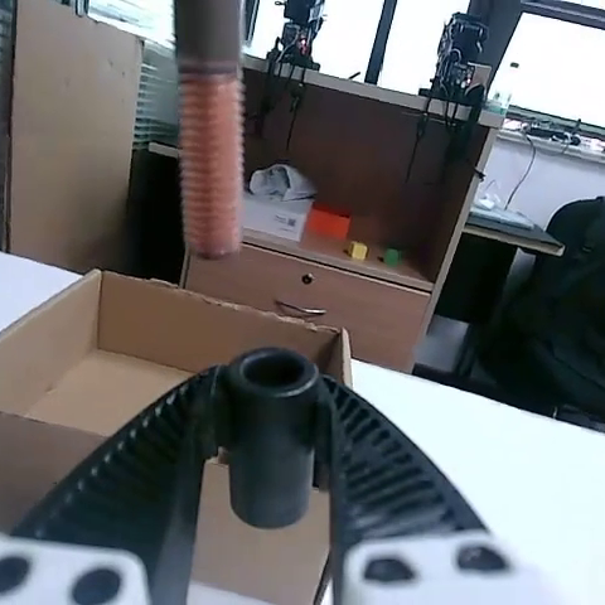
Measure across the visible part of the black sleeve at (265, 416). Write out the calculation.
Physical span ≈ 4.0 cm
Endpoints: (253, 526), (274, 348)
Span in the image = √((274 − 253)² + (526 − 348)²) = 179 px
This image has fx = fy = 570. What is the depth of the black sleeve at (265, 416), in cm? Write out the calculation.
Depth = focal length × physical span / span in the image = 570 × 4.0 / 179 = 12.7 cm
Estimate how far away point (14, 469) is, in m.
0.188
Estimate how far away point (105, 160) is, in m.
1.158
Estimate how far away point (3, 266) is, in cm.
41.2
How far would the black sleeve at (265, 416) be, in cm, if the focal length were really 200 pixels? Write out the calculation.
Depth = focal length × physical span / span in the image = 200 × 4.0 / 179 = 4.5 cm
